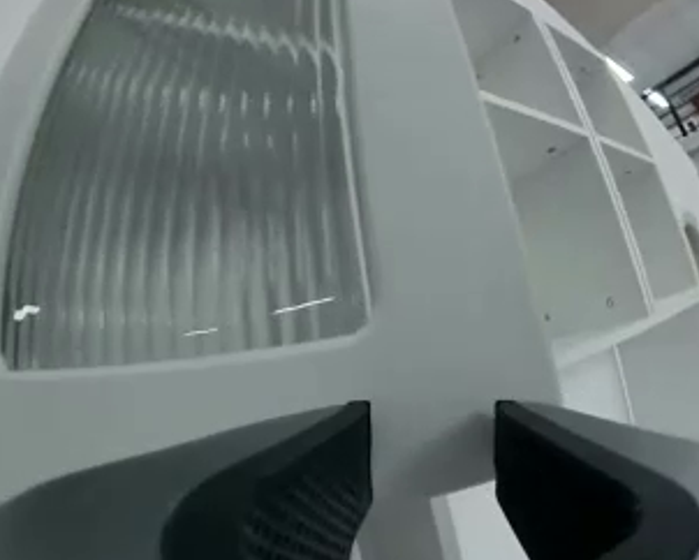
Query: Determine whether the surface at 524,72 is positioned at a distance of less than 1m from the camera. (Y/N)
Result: Y
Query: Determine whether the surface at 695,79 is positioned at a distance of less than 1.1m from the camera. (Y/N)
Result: N
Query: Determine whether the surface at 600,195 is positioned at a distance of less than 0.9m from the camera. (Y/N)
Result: Y
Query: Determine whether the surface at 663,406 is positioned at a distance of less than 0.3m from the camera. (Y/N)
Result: N
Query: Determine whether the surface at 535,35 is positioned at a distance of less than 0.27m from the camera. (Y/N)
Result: N
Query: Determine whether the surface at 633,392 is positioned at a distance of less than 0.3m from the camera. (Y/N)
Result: N
